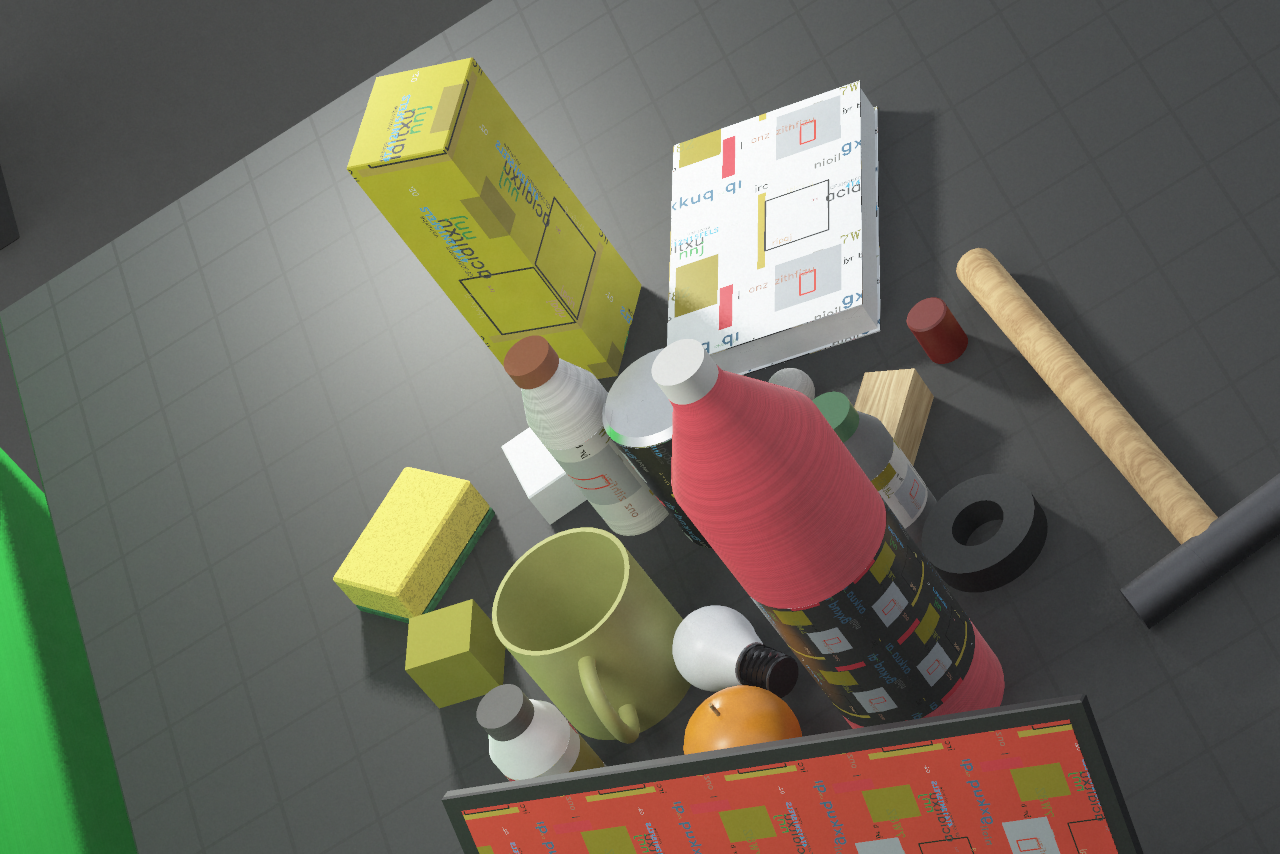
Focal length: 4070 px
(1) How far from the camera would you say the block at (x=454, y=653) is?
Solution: 2.41 meters
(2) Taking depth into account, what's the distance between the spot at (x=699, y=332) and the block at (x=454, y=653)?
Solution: 0.26 meters
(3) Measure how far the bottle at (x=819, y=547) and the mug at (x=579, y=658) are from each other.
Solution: 0.25 meters
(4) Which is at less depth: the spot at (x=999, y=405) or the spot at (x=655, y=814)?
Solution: the spot at (x=655, y=814)
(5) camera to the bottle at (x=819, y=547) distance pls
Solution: 2.11 meters
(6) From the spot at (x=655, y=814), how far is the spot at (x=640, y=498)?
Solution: 0.42 meters
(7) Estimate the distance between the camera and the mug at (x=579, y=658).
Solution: 2.31 meters
